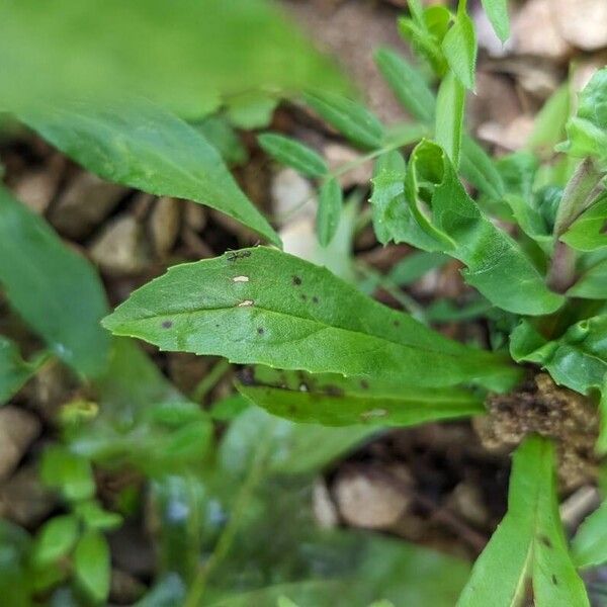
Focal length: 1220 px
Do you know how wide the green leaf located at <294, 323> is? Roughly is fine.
2 cm.
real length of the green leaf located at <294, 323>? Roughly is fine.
6 cm.
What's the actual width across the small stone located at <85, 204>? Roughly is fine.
1 cm.
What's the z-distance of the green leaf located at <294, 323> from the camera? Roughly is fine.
21 cm.
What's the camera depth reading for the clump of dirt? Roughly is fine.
23 cm.
